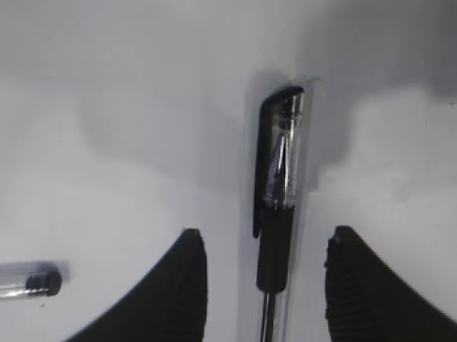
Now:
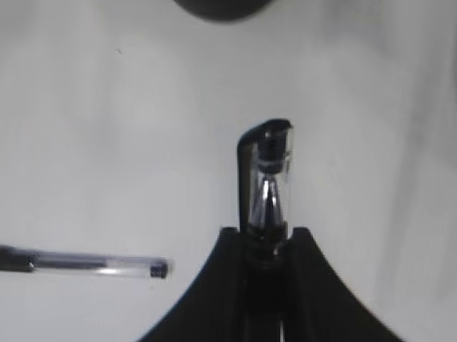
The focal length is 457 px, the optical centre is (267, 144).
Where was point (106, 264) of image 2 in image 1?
out of view
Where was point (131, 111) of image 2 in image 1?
out of view
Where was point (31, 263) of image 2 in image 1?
out of view
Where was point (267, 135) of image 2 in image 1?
moved
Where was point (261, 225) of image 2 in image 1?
moved
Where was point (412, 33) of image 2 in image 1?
out of view
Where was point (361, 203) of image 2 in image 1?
[383, 120]
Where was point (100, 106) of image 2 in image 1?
out of view
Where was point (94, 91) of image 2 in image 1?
out of view
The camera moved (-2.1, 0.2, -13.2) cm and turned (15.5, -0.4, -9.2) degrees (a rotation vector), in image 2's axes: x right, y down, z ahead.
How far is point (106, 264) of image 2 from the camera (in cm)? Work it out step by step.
In image 1: out of view, so can't triangulate
Estimated depth ≈ 28.3 cm
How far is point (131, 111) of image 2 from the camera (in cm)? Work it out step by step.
In image 1: out of view, so can't triangulate
Estimated depth ≈ 27.7 cm
